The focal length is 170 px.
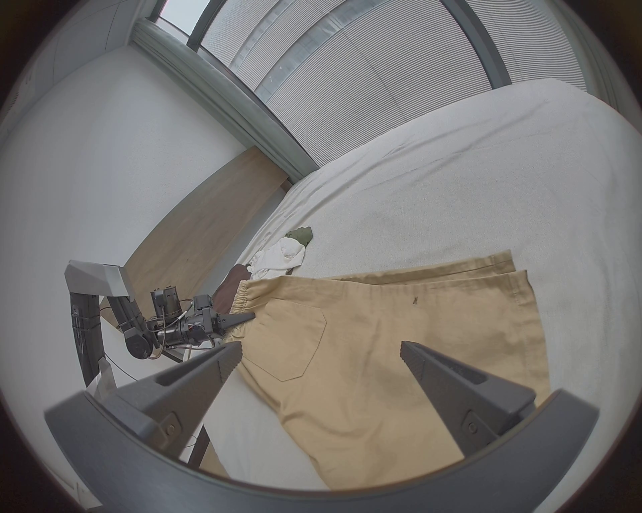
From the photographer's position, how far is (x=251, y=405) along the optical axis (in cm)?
24.6

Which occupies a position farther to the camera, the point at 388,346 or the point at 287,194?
the point at 287,194

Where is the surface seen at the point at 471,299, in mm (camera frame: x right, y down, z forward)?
(157, 44, 142)

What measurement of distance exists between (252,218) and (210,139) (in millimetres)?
724

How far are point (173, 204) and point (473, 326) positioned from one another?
1258mm

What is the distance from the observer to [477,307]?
13.2 centimetres

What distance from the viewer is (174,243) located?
0.75m

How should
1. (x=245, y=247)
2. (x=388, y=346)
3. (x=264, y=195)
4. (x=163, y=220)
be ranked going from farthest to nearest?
1. (x=264, y=195)
2. (x=245, y=247)
3. (x=163, y=220)
4. (x=388, y=346)

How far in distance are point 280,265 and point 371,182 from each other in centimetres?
35.9

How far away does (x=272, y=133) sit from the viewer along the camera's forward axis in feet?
3.41

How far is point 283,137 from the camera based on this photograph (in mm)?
1070

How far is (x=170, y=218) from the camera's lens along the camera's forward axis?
29.66 inches

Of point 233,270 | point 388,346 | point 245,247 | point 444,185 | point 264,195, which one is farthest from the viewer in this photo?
point 264,195

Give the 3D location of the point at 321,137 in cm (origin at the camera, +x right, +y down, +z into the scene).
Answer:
(0.7, -84.9, 109.1)

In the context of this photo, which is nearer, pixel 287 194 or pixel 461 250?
pixel 461 250

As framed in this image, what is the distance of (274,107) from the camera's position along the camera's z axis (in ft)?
3.30

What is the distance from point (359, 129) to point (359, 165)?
536 millimetres

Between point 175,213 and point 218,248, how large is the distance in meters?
0.32

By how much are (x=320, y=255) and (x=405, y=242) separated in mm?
211

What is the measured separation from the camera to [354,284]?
0.25 m

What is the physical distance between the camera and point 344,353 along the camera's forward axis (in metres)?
0.20

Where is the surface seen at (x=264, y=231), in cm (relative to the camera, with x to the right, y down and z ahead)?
(-30.7, -14.2, 93.2)

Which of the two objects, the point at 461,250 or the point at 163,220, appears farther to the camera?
the point at 163,220
